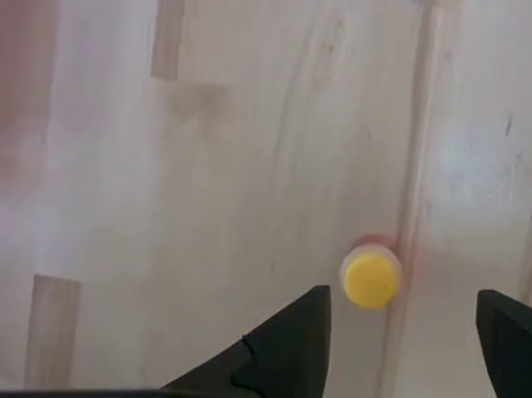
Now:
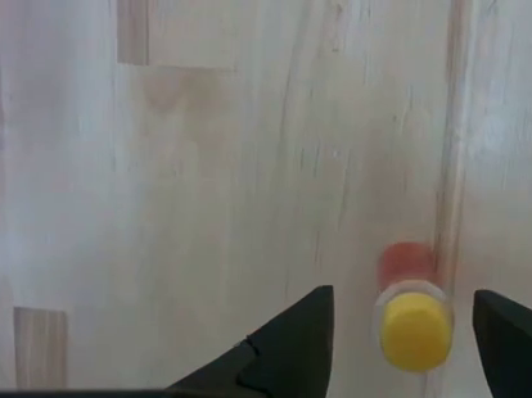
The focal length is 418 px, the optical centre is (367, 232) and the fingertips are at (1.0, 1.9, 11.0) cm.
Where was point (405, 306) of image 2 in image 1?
[364, 260]
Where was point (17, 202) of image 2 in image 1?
[51, 186]
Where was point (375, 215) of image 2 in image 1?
[349, 212]
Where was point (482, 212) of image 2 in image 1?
[436, 213]
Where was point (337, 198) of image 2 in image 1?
[320, 197]
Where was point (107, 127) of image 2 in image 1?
[135, 129]
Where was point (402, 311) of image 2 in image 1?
[361, 262]
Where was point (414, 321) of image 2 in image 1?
[371, 270]
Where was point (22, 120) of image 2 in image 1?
[66, 118]
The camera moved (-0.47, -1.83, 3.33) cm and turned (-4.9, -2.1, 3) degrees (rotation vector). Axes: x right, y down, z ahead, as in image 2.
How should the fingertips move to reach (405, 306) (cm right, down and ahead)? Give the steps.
Match in image 1: (364, 260)
Lens distortion: small
Without the rotation = (364, 260) rotated by (4.9, 2.1, -3) degrees = (380, 224)
Shift in y = 224 - 306 = -82 px
Pixels from centre = 224 - 232 = -8 px
Depth = (focal length · move down - pixels from centre · move ahead) / shift = (418 · (-1.83) - (-8) · 3.33) / (-82) = (-764.94 - (-26.64)) / (-82) = -738.3 / (-82) = 9.0 cm
Right of the camera = (x - centre x) · depth / focal length = (405 - 367) · 9.0 / 418 = 0.8 cm
Down from the camera = (y - centre y) · depth / focal length = (306 - 232) · 9.0 / 418 = 1.6 cm
From the fingertips = (right, down, depth) - fingertips = (0.8, 1.6, 9.0) - (1.0, 1.9, 11.0) = (-0.2, -0.3, -2.0) cm
Between the fingers? yes
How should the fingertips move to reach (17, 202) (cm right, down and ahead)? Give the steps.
Match in image 1: (51, 186)
Lens distortion: small
Without the rotation = (51, 186) rotated by (4.9, 2.1, -3) degrees = (68, 167)
Shift in x = 68 - 17 = 51 px
Pixels from centre = 68 - 367 = -299 px
Depth = (focal length · move right - pixels from centre · move ahead) / shift = (418 · (-0.47) - (-299) · 3.33) / 51 = (-196.46 - (-995.67)) / 51 = 799.21 / 51 = 15.7 cm
Right of the camera ≈ -13.4 cm
Down from the camera ≈ -1.2 cm
From the fingertips = (right, down, depth) - fingertips = (-13.4, -1.2, 15.7) - (1.0, 1.9, 11.0) = (-14.4, -3.1, 4.7) cm
Between the fingers? no
